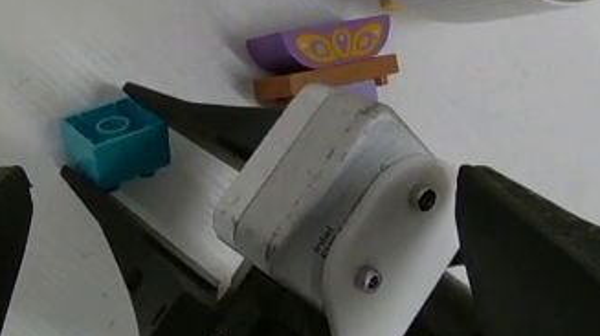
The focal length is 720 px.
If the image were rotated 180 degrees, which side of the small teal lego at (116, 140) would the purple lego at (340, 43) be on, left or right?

left

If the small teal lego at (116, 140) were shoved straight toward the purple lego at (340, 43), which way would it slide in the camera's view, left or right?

right

